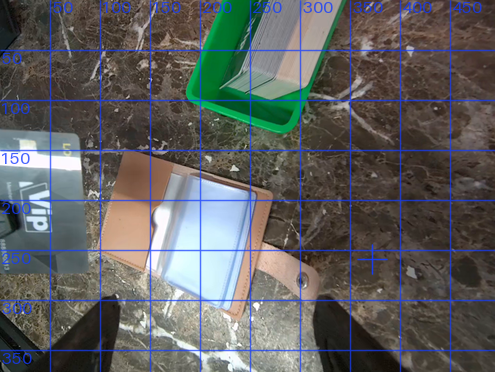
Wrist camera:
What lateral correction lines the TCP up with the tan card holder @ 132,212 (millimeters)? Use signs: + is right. -81
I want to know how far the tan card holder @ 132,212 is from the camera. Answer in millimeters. 237
